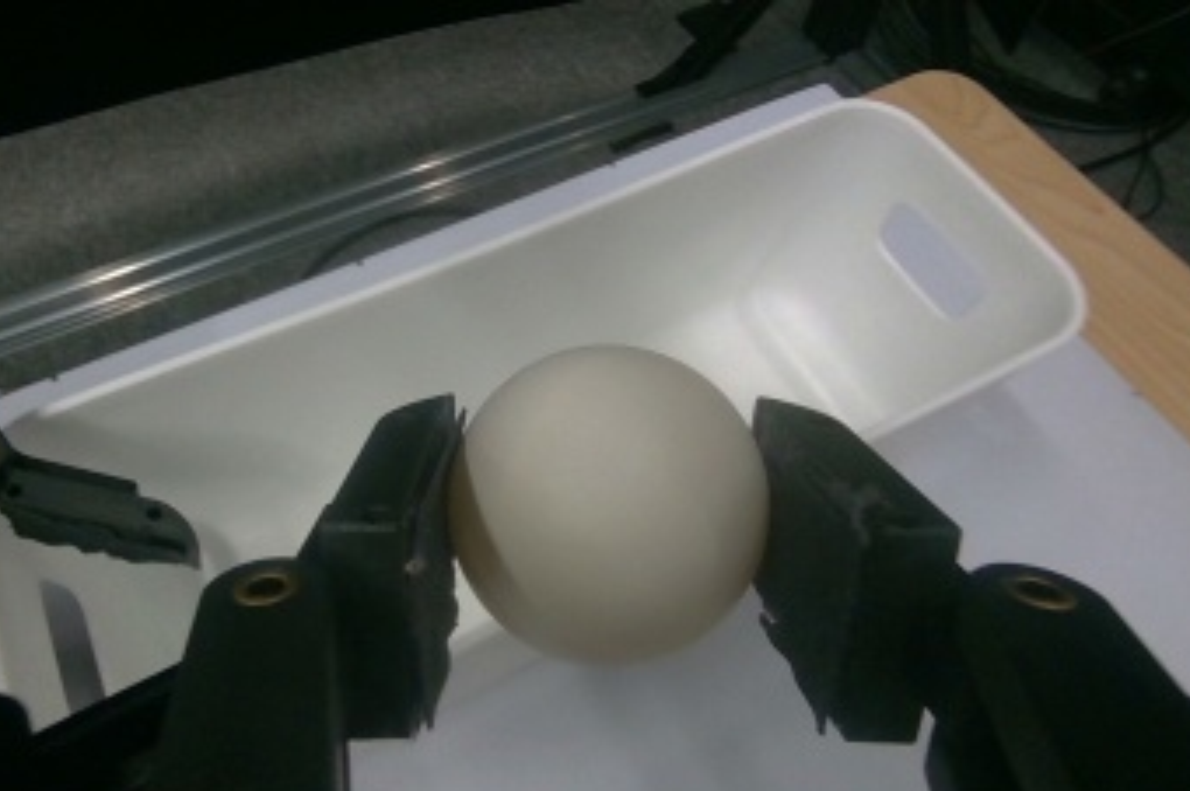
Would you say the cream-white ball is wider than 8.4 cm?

no

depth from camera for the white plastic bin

26.4 cm, roughly.

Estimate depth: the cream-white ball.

Looks like 8.4 cm.

